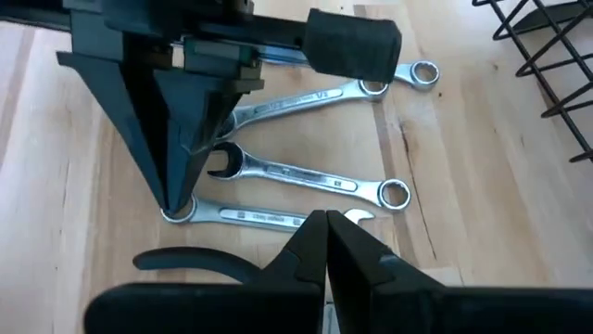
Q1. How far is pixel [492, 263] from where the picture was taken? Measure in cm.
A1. Approx. 17.0 cm

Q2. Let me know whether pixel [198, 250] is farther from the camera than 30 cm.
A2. No

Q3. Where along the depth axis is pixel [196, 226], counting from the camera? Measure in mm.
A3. Approx. 165 mm

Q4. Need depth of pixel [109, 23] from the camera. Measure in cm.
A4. Approx. 11.3 cm

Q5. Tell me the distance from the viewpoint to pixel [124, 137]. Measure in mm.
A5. Approx. 135 mm

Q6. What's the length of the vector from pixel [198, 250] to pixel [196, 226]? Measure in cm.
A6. Approx. 1.4 cm

